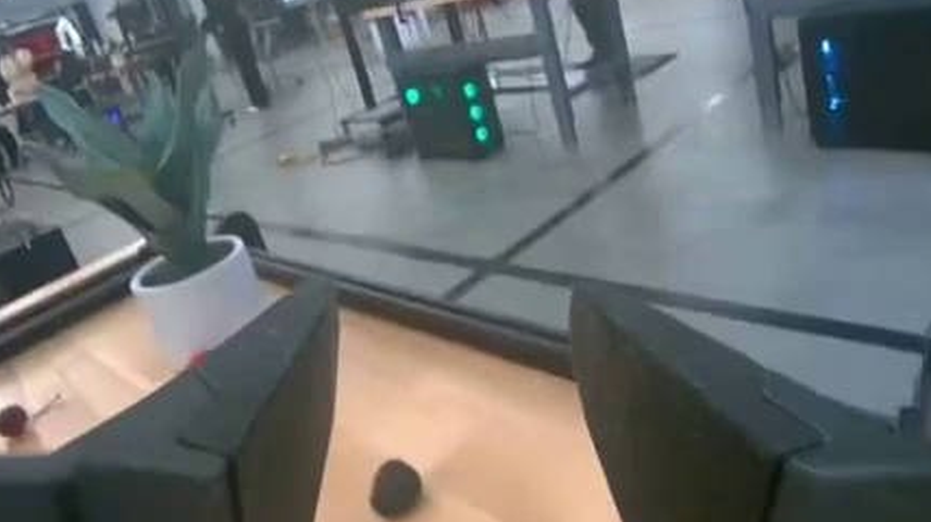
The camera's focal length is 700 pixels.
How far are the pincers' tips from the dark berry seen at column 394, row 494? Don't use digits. Twenty-seven centimetres
